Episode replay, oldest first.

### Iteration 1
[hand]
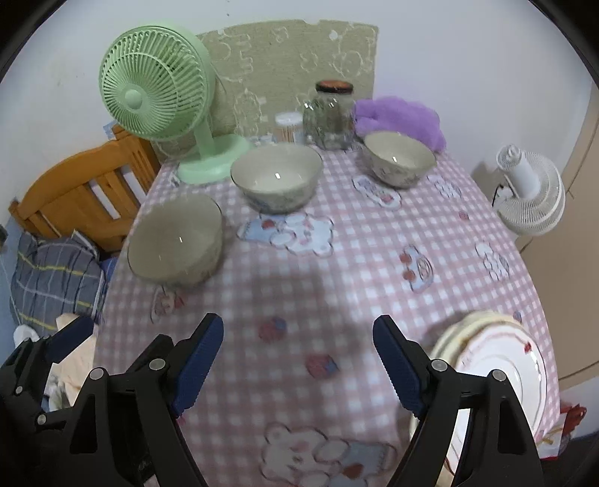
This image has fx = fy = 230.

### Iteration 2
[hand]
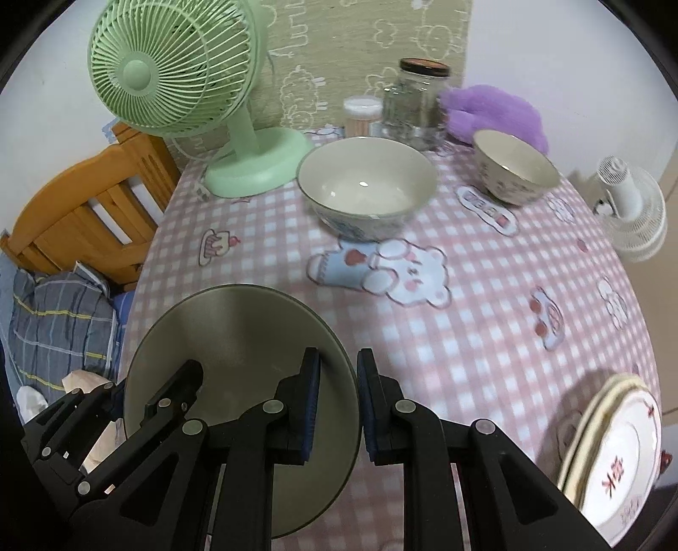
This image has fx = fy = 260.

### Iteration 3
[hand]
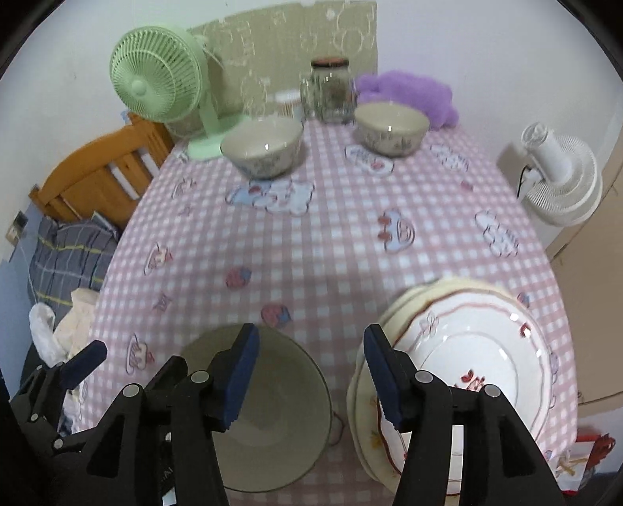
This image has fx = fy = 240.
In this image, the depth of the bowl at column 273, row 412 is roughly 142mm.
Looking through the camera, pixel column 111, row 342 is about 238mm away.
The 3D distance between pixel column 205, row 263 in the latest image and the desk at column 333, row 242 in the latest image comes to 163mm.
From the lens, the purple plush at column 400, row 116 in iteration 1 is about 386mm away.
